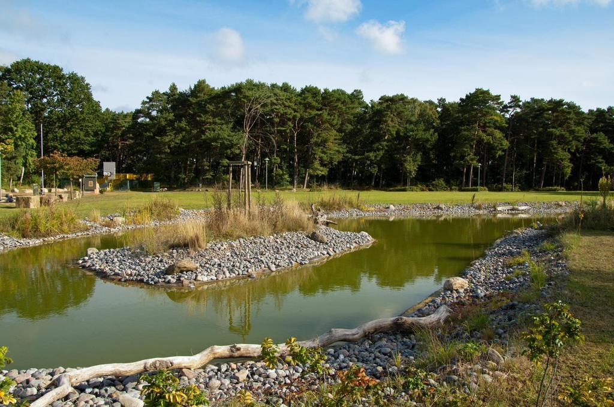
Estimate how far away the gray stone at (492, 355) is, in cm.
399.0
